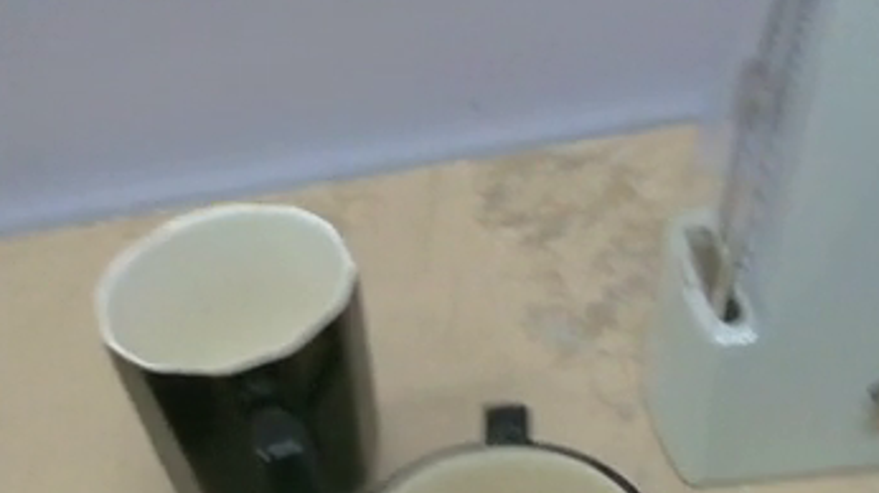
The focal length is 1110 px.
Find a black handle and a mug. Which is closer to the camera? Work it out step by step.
Black handle: at (285, 453), depth ≈ 31.6 cm
Mug: at (224, 296), depth ≈ 38.1 cm
Compare the depths: 31.6 < 38.1
Answer: black handle
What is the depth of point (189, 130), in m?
0.60
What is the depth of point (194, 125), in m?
0.60
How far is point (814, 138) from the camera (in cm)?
32.9
